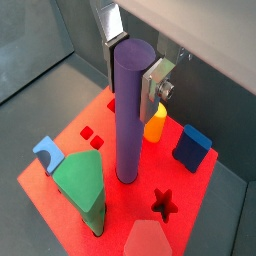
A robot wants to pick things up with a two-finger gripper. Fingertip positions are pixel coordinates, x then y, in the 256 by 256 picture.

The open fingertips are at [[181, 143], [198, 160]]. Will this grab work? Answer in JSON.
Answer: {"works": false, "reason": "too_narrow"}

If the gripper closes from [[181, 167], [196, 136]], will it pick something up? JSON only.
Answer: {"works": true}

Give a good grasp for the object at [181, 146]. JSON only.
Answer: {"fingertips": [[171, 135], [209, 170]]}

